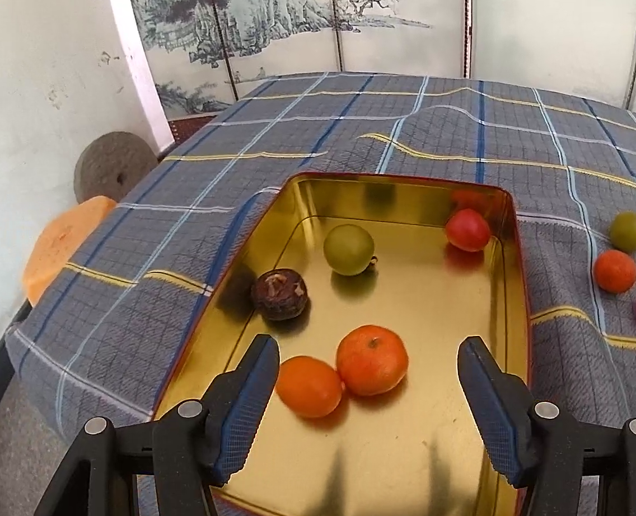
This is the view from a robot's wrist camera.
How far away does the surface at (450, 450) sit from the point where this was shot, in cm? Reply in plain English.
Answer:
The surface at (450, 450) is at a depth of 15.8 centimeters.
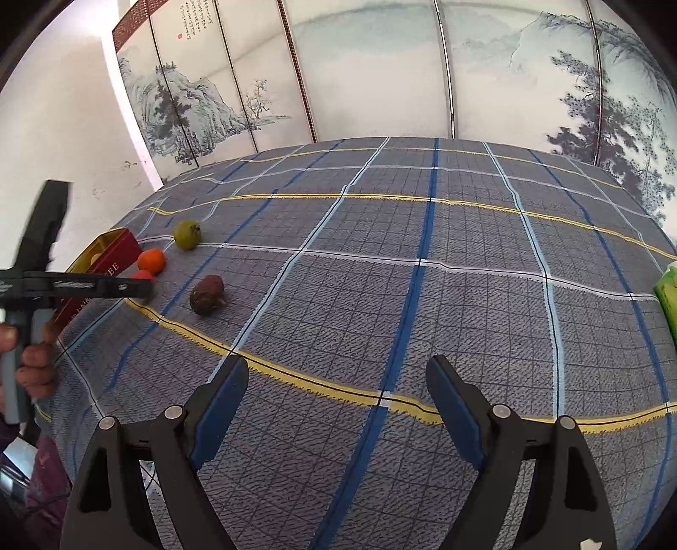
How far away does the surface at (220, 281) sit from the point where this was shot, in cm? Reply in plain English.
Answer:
The surface at (220, 281) is at a depth of 19.0 centimeters.
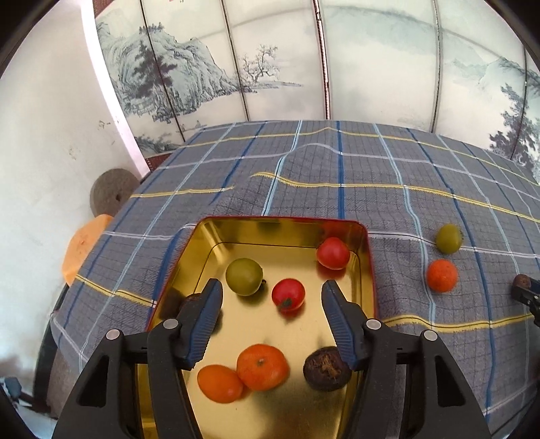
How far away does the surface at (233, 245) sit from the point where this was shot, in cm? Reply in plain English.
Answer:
The surface at (233, 245) is at a depth of 24.9 centimeters.
